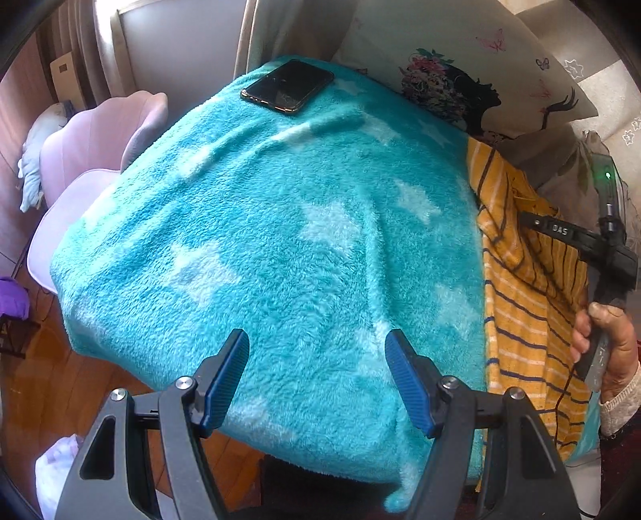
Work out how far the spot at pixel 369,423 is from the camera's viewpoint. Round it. approximately 6 inches
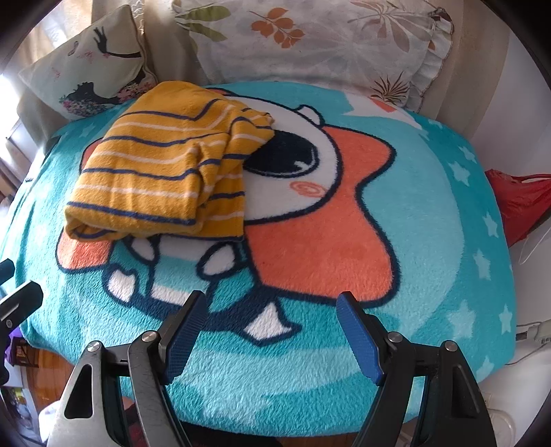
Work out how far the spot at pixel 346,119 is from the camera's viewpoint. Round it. approximately 11 inches
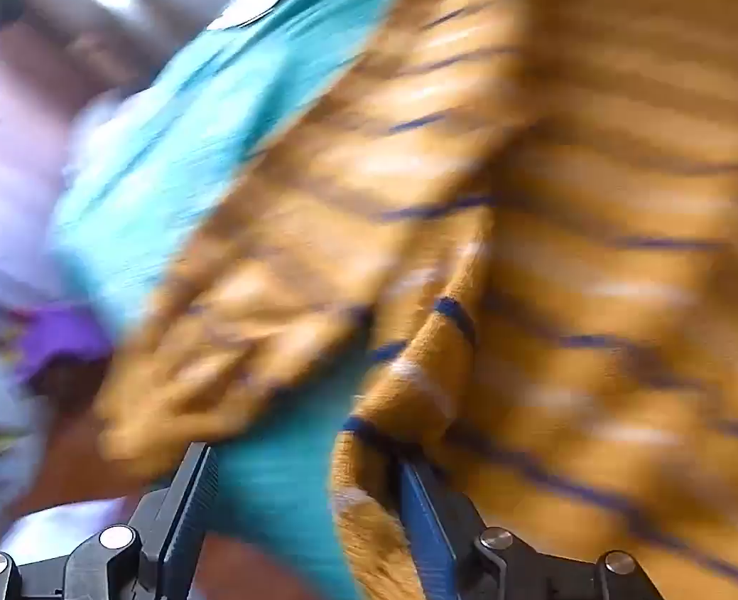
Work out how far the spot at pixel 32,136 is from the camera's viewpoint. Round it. approximately 49 inches
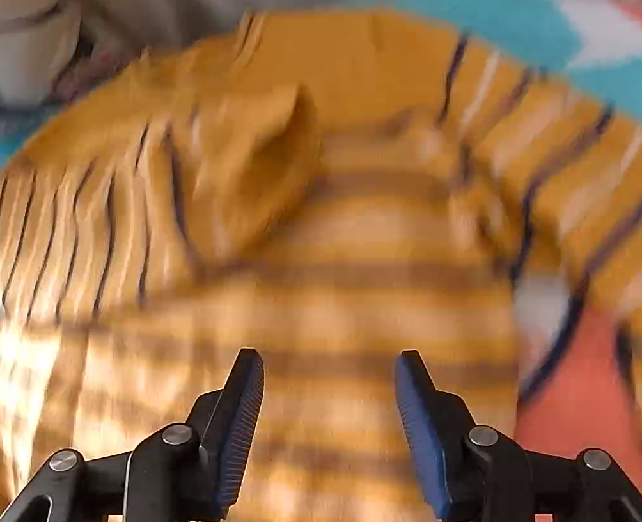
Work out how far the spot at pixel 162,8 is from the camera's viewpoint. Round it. approximately 14 inches
